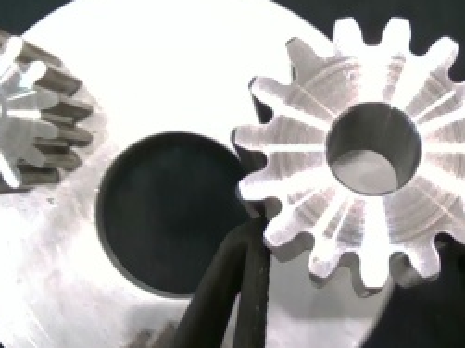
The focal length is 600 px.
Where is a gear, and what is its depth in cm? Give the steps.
Position in the image: (371, 99)
Edges: (331, 55), (427, 280)
Size in pixels = sqrt((427 - 331)^2 + (280 - 55)^2) = 245 px
True size ≈ 4.2 cm
Distance = focal length * true size / size in pixels = 600 * 4.2 / 245 = 10.3 cm
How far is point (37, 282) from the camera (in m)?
0.18
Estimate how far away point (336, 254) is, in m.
0.10
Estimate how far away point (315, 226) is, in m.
0.10
